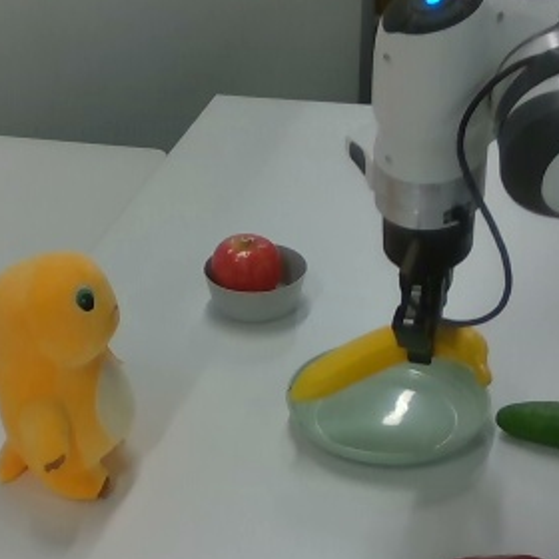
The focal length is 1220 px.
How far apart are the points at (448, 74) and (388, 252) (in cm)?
19.6
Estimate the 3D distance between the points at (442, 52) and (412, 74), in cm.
2.6
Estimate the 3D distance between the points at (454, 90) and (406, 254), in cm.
16.8
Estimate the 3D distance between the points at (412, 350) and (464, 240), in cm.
13.6
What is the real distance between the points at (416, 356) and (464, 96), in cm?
29.3
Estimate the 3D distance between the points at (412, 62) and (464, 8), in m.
0.049
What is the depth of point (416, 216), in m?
0.962
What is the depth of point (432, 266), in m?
1.008
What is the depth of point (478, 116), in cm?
90.1
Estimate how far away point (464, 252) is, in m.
1.011
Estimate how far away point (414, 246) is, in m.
0.997
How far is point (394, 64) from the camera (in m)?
0.870
